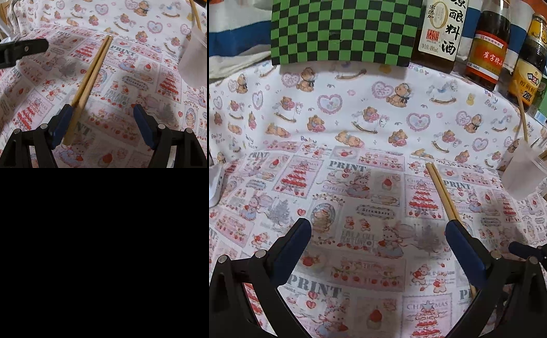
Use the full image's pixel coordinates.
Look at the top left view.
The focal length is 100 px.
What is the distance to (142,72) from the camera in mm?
174

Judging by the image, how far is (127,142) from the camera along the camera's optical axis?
11.0 centimetres

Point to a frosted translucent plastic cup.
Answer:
[198,62]

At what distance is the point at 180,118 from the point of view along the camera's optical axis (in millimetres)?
122

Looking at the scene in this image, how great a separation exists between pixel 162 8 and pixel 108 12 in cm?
12.8

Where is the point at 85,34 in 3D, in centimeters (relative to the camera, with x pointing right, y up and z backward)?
(-4.7, 13.1, -24.7)

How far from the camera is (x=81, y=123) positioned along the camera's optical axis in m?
0.12

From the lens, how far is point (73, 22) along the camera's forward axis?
0.875 feet

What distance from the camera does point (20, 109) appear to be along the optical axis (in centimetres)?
12.6

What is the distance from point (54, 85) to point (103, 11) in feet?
0.66

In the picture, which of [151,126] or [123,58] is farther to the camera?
[123,58]

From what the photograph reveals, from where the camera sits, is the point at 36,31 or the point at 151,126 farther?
the point at 36,31

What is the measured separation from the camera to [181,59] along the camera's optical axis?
0.17 m

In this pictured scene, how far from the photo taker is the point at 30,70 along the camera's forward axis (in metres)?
0.17

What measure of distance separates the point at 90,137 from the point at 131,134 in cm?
5.0

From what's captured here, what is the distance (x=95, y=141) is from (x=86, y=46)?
0.611ft

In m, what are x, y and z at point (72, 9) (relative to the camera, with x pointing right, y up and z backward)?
(-0.090, 0.208, -0.227)

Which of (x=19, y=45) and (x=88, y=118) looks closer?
(x=19, y=45)
